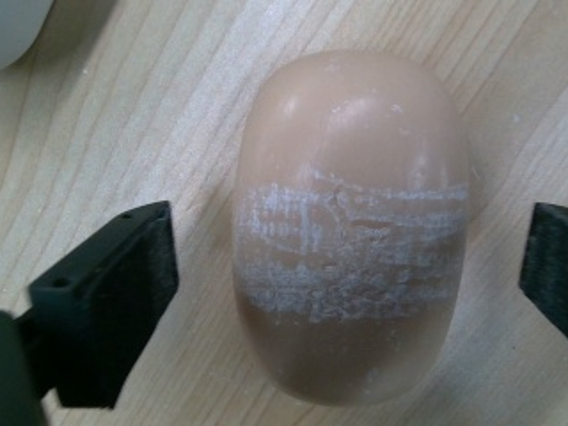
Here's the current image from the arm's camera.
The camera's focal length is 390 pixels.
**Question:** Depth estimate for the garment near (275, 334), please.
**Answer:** no garment visible

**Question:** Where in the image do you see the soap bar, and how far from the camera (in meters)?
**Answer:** (350, 220), 0.075 m

